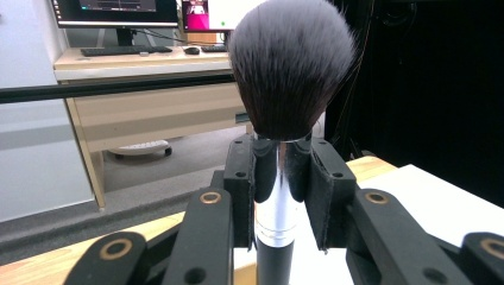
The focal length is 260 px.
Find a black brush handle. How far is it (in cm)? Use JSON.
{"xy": [273, 257], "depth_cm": 11.5}
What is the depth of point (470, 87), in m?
1.110
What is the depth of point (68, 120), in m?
1.118
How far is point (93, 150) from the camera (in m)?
1.245
